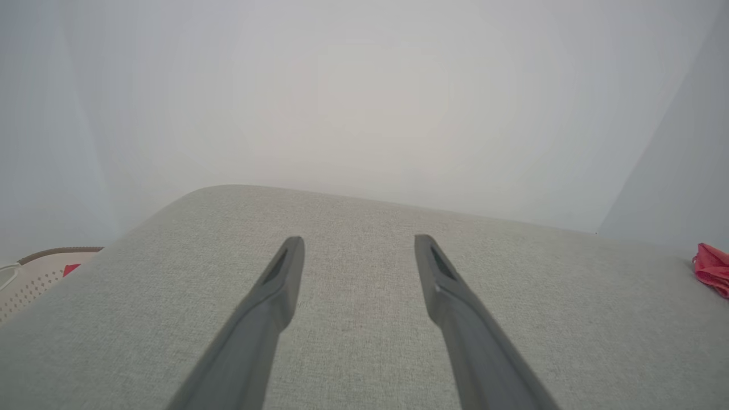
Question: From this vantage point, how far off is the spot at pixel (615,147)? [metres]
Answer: 0.548 metres

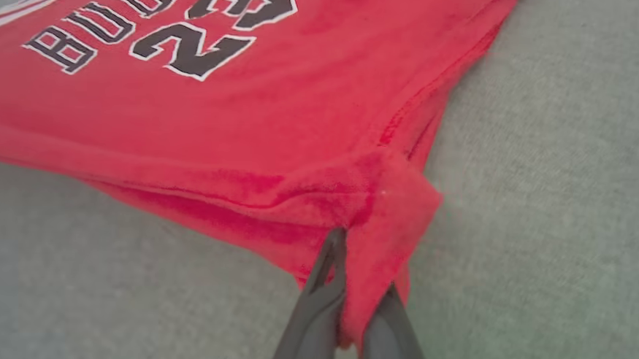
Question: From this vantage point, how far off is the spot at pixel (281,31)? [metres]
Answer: 0.218 metres

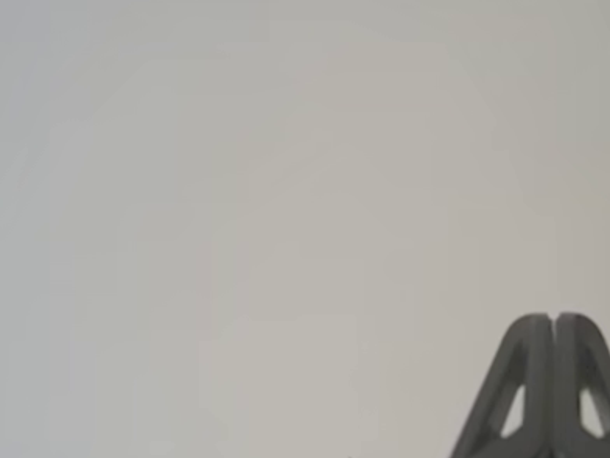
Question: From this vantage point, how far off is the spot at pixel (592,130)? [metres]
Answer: 0.549 metres

